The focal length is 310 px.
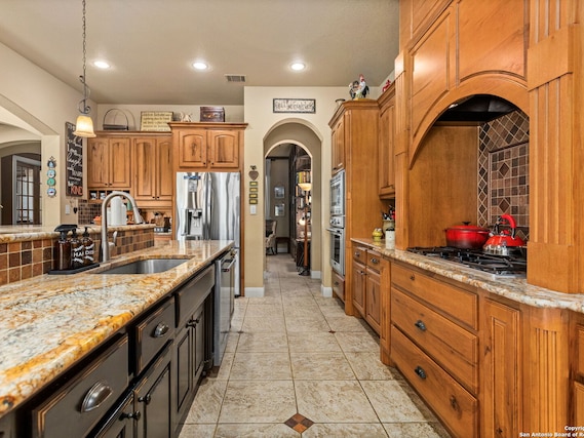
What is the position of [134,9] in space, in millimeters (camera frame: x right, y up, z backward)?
(-1417, 1887, -2729)

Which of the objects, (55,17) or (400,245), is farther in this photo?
(55,17)

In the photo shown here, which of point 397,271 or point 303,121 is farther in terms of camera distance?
point 303,121

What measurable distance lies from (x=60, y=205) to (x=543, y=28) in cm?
518

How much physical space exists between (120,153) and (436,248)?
4823 mm

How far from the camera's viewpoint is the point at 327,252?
4.48m

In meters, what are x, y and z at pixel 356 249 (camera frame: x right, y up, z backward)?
(0.69, -0.33, -3.37)

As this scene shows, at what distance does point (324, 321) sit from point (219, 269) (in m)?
1.64

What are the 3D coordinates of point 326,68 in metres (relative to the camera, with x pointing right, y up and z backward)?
(0.43, 1.87, -3.85)

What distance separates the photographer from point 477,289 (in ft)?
4.35

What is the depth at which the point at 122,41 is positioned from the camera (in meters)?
3.21

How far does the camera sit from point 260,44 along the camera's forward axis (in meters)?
3.32

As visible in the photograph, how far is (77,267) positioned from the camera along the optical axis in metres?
1.39

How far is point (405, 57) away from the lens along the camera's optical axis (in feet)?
7.50

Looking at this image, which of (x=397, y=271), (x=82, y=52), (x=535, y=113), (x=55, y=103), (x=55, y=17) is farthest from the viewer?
(x=55, y=103)

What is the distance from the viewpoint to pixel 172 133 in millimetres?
4418

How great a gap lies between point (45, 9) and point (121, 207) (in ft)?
6.81

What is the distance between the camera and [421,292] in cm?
179

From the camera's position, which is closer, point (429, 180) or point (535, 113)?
point (535, 113)

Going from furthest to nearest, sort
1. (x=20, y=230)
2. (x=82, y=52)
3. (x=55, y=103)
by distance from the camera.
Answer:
(x=55, y=103)
(x=82, y=52)
(x=20, y=230)

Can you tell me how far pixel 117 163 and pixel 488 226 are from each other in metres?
5.07

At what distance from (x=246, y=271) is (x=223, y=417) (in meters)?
2.69

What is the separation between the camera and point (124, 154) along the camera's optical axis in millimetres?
4896
